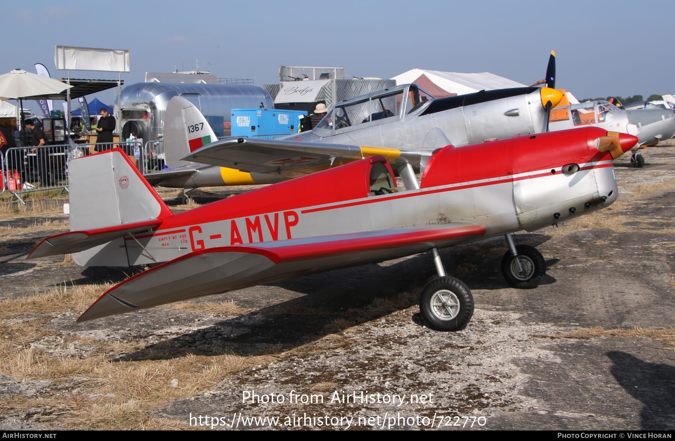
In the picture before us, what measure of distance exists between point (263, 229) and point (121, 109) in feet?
55.6

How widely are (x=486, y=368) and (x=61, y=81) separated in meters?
19.7

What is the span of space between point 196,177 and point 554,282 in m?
8.25

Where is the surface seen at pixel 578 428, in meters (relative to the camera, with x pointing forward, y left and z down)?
(3.02, -1.30, 1.12)

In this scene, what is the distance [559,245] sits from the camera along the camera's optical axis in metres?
7.81

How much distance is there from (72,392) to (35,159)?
1330 cm

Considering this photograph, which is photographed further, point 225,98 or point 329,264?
point 225,98

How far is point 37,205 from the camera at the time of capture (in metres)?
12.3

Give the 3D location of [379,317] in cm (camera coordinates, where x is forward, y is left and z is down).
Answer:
(515, -39, 89)

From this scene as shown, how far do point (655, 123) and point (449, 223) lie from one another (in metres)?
14.4

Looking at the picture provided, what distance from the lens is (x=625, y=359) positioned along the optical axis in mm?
3934

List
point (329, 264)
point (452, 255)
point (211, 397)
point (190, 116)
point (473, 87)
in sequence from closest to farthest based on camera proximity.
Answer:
point (211, 397) → point (329, 264) → point (452, 255) → point (190, 116) → point (473, 87)

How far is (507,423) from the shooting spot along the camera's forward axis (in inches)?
122

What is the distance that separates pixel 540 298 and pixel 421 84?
29918mm

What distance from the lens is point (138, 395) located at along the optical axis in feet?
11.7

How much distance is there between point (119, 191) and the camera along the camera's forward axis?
6109mm

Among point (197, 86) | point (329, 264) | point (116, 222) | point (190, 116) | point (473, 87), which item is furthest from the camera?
point (473, 87)

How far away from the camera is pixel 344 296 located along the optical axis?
5.90m

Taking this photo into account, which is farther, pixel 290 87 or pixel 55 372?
pixel 290 87

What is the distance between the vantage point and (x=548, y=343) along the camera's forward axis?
14.2 feet

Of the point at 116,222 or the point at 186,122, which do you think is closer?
the point at 116,222

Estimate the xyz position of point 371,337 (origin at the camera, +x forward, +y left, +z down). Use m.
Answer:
(4.61, -0.28, 0.96)

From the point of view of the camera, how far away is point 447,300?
15.5 ft
